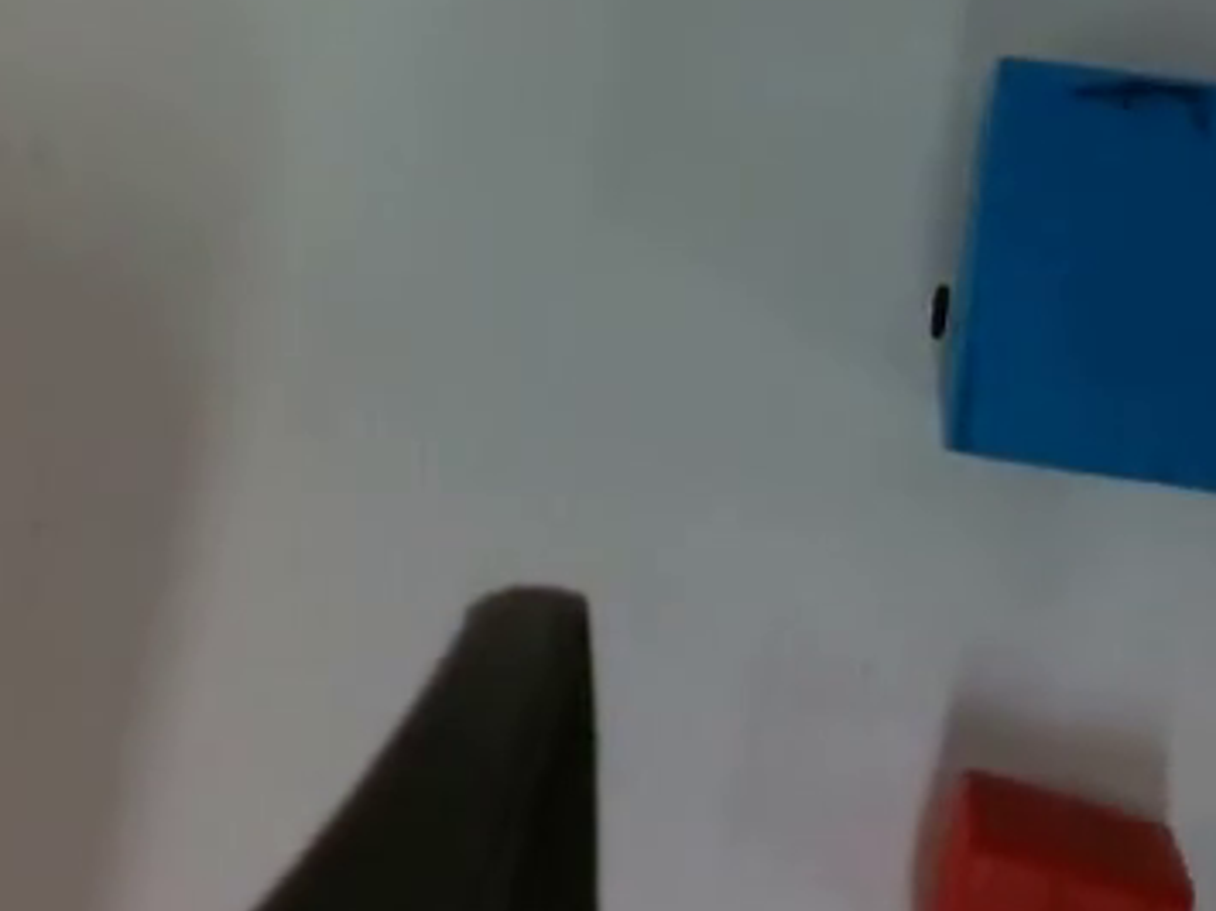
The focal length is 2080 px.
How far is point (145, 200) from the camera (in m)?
0.317
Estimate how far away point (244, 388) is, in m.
0.314
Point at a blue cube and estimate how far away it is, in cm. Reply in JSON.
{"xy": [1183, 282], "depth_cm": 25.0}
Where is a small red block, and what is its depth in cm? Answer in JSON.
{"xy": [1063, 875], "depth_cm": 27.0}
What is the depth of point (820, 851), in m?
0.301
